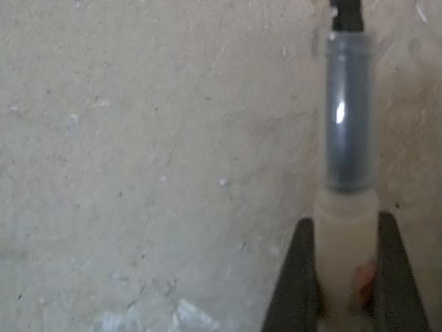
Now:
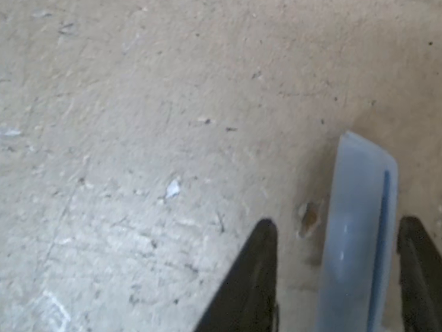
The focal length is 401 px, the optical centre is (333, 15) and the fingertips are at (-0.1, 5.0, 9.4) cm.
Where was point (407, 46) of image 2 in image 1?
[1, 306]
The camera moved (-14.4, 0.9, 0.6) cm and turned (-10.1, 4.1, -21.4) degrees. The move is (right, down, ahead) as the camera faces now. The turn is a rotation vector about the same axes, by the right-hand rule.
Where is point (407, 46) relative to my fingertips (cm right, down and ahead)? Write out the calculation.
Same point in image 1: (1, 306)
Lens distortion: small
Corrected for the turn = (1, 306) rotated by (10.1, -4.1, 21.4) degrees = (-92, 88)
Disparity in x = -92 - 407 = -499 px
Pixels from centre = -92 - 333 = -425 px
Depth = (focal length * move right - pixels from centre * move ahead) / disparity = (401 * (-14.4) - (-425) * 0.6) / (-499) = (-5774.4 - (-255)) / (-499) = -5519.4 / (-499) = 11.1 cm
Right of the camera = (x - centre x) * depth / focal length = (407 - 333) * 11.1 / 401 = 2.0 cm
Down from the camera = (y - centre y) * depth / focal length = (46 - 15) * 11.1 / 401 = 0.9 cm
Offset = (right, down, depth) - fingertips = (2.0, 0.9, 11.1) - (-0.1, 5.0, 9.4) = (2.1, -4.1, 1.7) cm
Between the fingers? no
